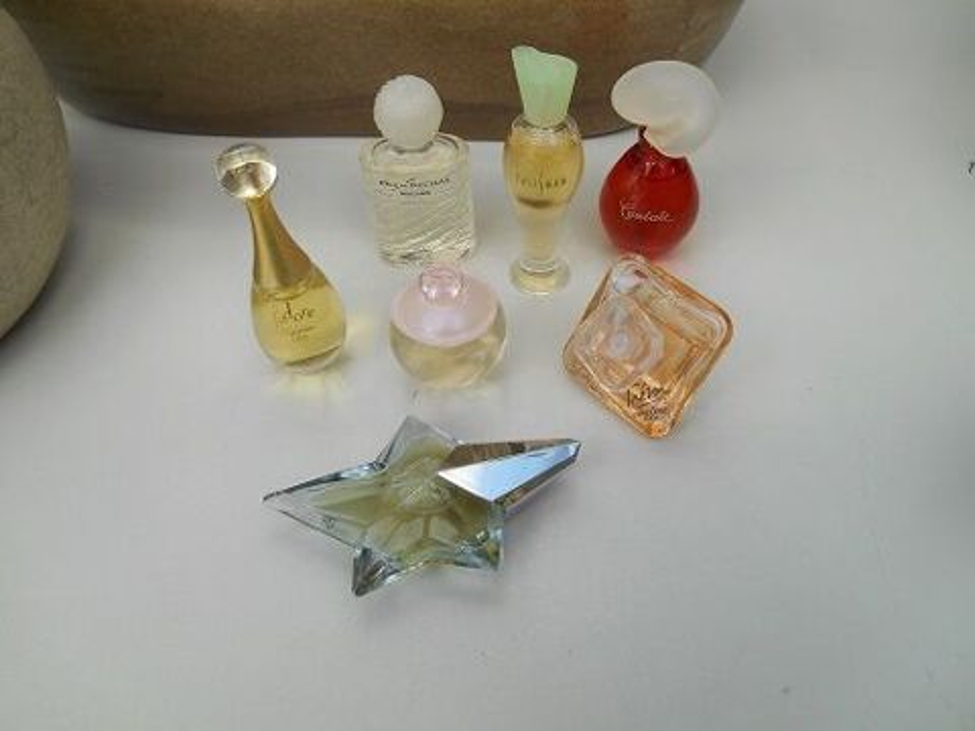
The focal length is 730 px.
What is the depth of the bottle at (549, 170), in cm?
22.0
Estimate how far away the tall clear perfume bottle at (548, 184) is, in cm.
22.0
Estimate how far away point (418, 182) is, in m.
0.228
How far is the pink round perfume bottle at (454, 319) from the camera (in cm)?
20.8
